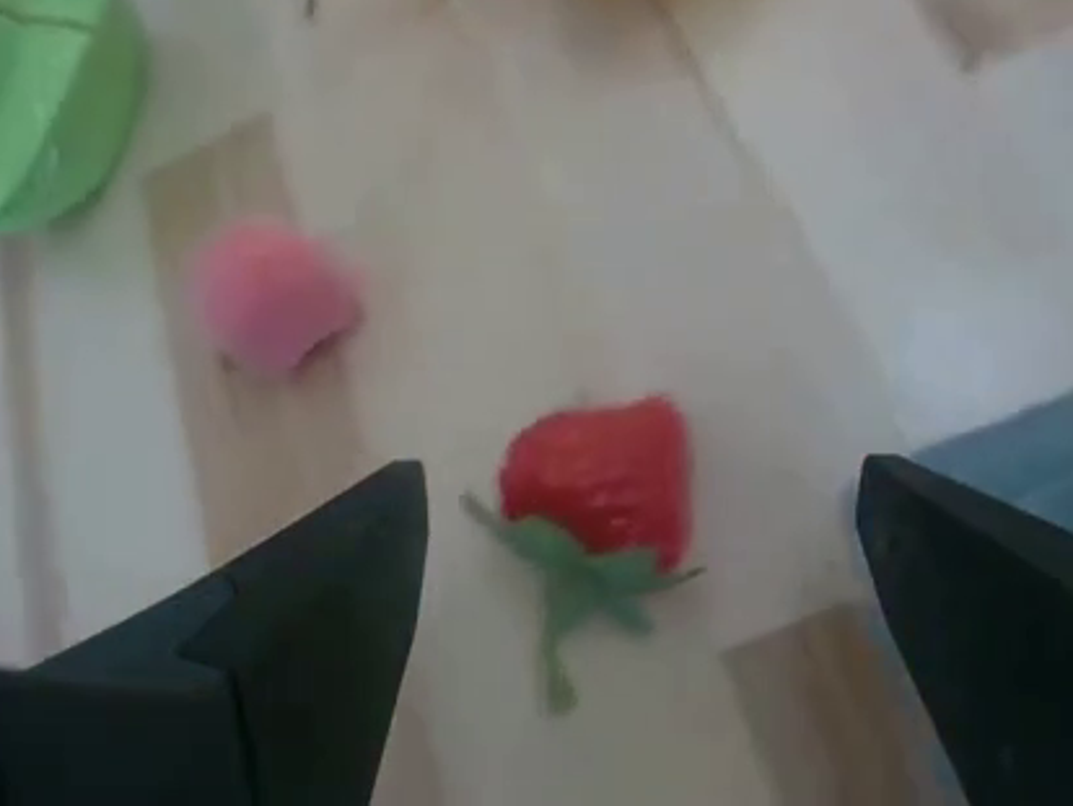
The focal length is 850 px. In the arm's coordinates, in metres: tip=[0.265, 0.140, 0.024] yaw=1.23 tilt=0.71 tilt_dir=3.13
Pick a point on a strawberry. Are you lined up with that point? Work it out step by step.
Strawberry: pixel (597, 478)
Where the gripper would land if it went straight down: (675, 508)
Gap right in the image: about -0.011 m
Gap up in the image: about 0.004 m
Image right, in the arm's axes = (cos(yaw), sin(yaw)) = (cos(1.23), sin(1.23)) = (0.334, 0.942)
Image up, in the arm's axes = (-sin(yaw), cos(yaw)) = (-0.942, 0.334)
Move = gap right * image right + gap up * image up = -0.011 * (0.334, 0.942) + 0.004 * (-0.942, 0.334) = (-0.007, -0.009) m
Goal = tip + move = (0.265, 0.140) + (-0.007, -0.009) = (0.258, 0.131) m
Length of the move = sqrt((-0.007)^2 + (-0.009)^2) = 0.011 m
Lined up (within 0.02 m)? 0.011 < 0.02, so yes
